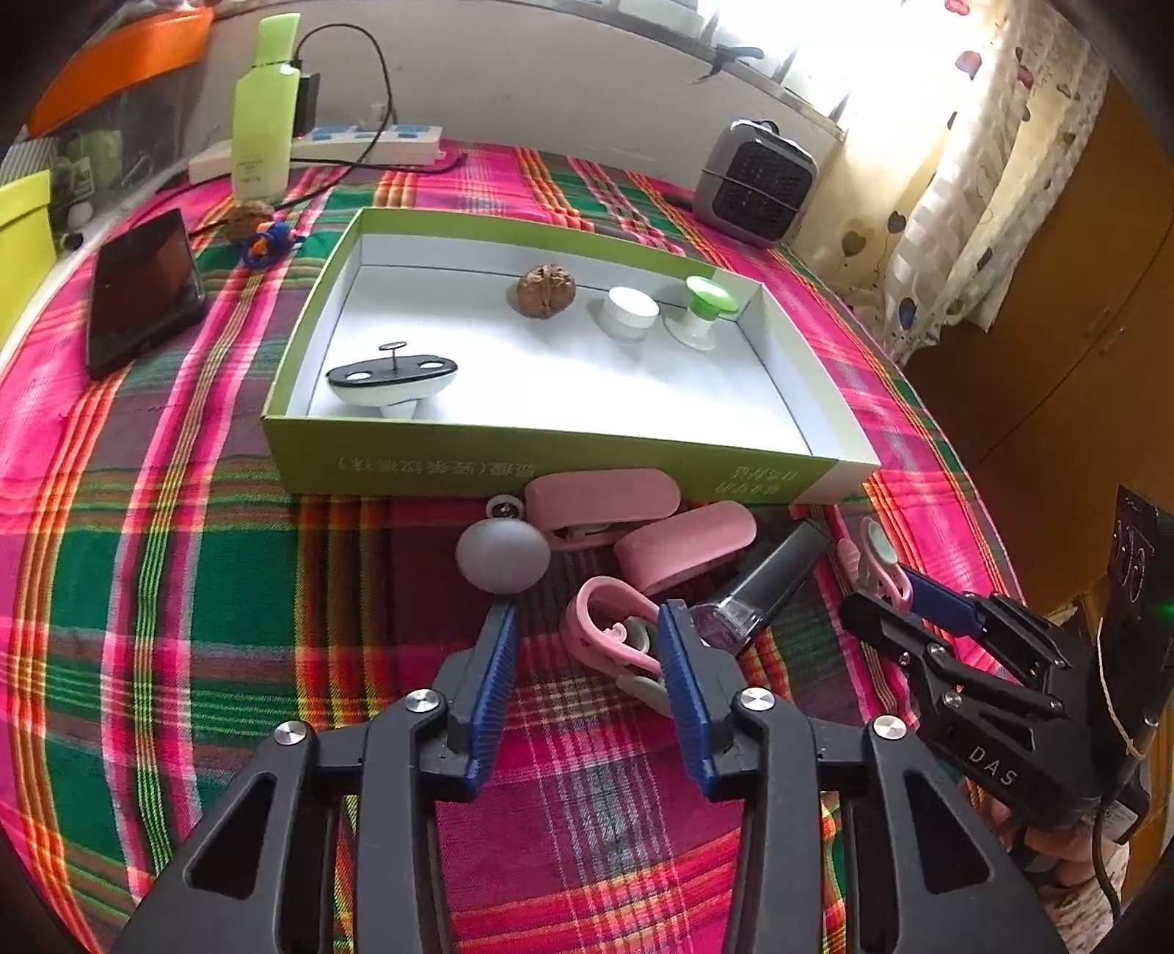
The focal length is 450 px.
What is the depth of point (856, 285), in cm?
63.7
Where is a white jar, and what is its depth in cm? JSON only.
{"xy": [629, 312], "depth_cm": 20.4}
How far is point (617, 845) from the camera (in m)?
0.100
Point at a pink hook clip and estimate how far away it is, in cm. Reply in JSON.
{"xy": [605, 624], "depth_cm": 12.9}
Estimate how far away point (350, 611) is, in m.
0.114
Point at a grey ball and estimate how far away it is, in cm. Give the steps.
Location: (502, 555)
Opposite edges: (473, 523), (540, 578)
Span in pixels = √((540 - 473)² + (578 - 523)²) = 87 px
Physical span ≈ 2.4 cm
Distance from the camera = focal length · physical span / span in pixels = 450 · 2.4 / 87 = 12.4 cm
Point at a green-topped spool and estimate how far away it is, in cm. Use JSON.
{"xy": [702, 312], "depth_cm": 22.5}
